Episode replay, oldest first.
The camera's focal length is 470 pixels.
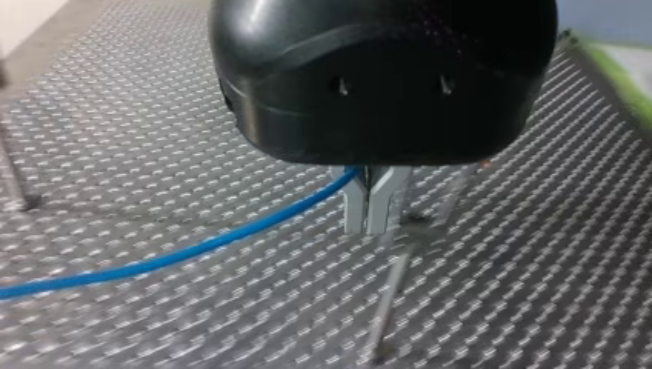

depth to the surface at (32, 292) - 31.9 centimeters.
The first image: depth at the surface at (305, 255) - 37.6 centimeters.
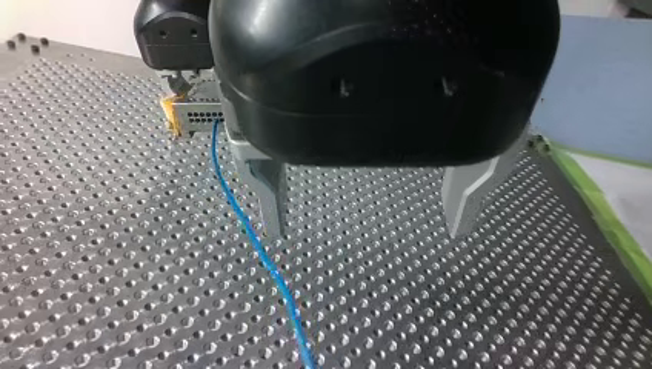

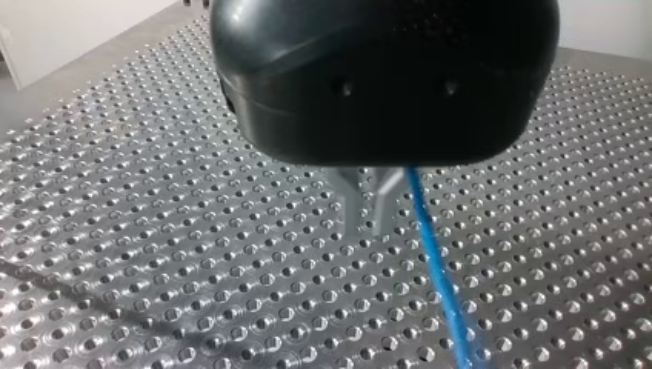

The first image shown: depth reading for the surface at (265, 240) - 38.5 centimeters.
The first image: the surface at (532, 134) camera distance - 56.3 centimeters.
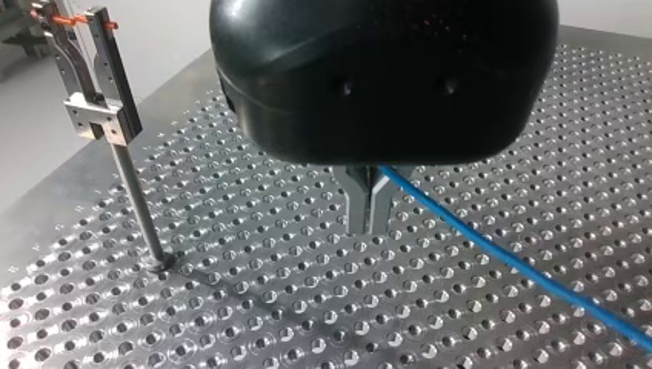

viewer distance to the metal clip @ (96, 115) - 22.5 centimeters.
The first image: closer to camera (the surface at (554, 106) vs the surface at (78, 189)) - The surface at (78, 189).
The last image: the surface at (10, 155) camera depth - 149.5 centimeters.
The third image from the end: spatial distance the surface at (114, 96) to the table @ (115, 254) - 28.5 centimeters.
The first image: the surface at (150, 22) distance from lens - 67.6 centimeters.
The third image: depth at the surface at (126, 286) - 27.9 centimeters.
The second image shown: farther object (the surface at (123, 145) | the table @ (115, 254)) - The surface at (123, 145).
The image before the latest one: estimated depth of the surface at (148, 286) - 28.1 centimeters.
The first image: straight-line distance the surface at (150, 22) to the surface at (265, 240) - 45.6 centimeters.
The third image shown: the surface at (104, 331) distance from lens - 25.5 centimeters.
